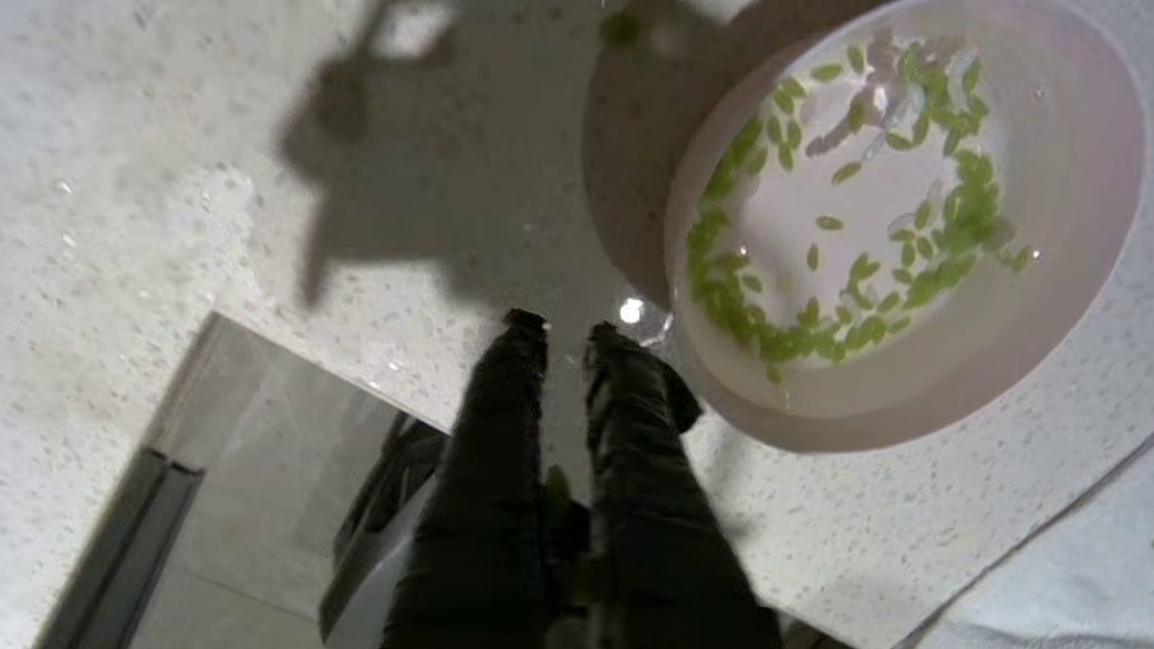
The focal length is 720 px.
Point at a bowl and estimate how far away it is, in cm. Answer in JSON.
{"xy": [981, 269], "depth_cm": 22.8}
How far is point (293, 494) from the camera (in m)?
1.246
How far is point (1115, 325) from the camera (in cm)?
25.3
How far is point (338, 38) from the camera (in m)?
0.190
